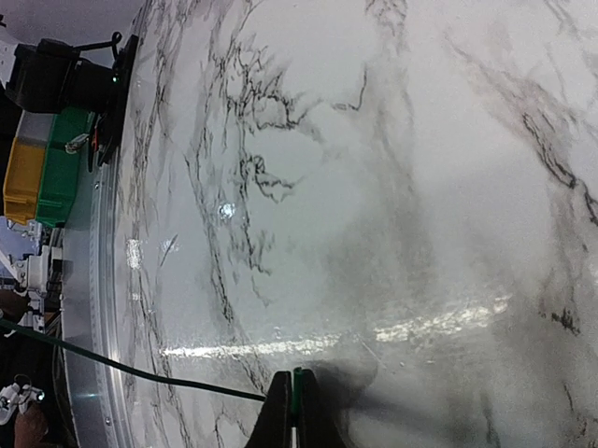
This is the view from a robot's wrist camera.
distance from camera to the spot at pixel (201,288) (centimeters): 14.7
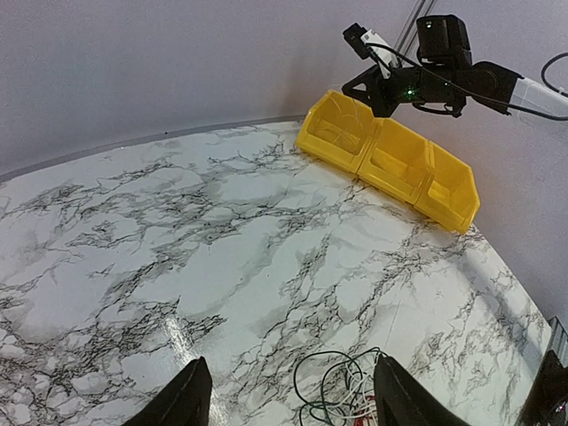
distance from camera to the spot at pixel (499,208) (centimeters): 56.9
